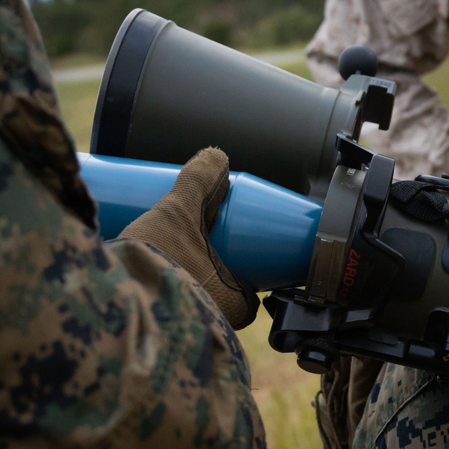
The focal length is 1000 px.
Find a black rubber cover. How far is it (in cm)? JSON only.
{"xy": [122, 81], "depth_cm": 84.4}
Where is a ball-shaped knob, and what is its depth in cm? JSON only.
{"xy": [357, 61], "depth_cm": 95.3}
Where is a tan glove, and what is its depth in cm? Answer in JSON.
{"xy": [193, 232], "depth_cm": 76.3}
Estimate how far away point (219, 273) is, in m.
0.780
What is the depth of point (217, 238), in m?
0.796
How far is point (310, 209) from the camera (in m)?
0.815
